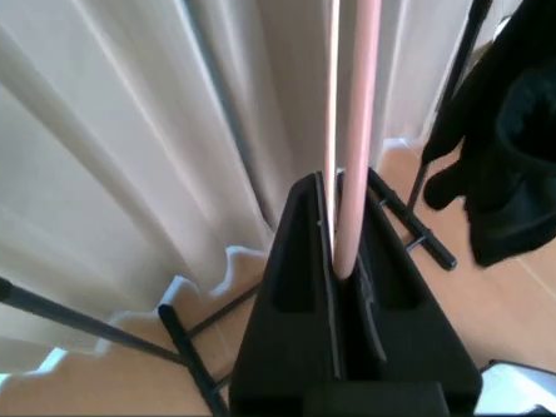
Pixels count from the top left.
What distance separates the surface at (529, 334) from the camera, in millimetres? 1064mm
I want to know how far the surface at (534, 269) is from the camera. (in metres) 1.137m
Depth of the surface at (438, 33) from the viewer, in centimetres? 96.8cm
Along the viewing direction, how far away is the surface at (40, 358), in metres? 1.171m
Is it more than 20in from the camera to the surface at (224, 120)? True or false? true
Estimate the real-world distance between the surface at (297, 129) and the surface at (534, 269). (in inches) 31.5in
